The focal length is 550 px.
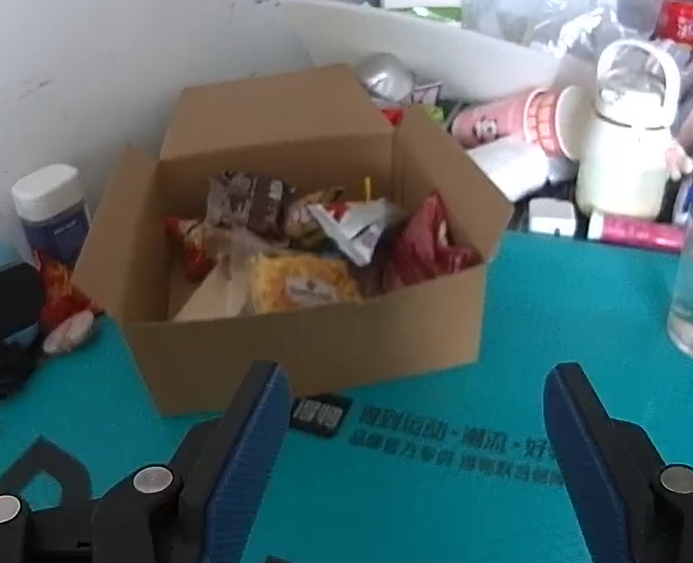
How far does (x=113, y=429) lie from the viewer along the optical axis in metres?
0.35

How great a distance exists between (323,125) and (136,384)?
0.31m

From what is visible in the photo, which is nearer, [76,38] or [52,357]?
[52,357]

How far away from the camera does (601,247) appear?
1.576 ft

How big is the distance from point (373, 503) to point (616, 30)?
629mm

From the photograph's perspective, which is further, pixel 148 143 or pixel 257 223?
pixel 148 143

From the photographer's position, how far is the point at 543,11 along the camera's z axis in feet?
2.10

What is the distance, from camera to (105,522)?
0.237 ft

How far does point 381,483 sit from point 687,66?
2.233ft

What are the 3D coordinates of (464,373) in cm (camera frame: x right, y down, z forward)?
(8.3, 6.6, 37.8)

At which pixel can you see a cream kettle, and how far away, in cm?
[632,148], 46.4 cm

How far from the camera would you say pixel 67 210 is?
1.604 feet

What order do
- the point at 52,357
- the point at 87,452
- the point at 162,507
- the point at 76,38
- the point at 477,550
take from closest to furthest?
the point at 162,507
the point at 477,550
the point at 87,452
the point at 52,357
the point at 76,38

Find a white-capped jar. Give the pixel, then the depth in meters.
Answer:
[52,214], 0.475 meters

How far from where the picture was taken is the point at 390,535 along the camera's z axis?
0.919 feet

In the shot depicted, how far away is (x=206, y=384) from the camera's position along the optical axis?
0.35 meters

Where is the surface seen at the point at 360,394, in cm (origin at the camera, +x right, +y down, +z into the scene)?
(0.8, 7.8, 37.1)

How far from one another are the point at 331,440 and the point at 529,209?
1.185ft

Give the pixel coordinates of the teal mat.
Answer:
[517, 554]

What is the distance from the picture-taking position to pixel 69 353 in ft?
1.37

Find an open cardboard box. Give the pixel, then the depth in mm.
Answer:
[340, 333], 335 mm
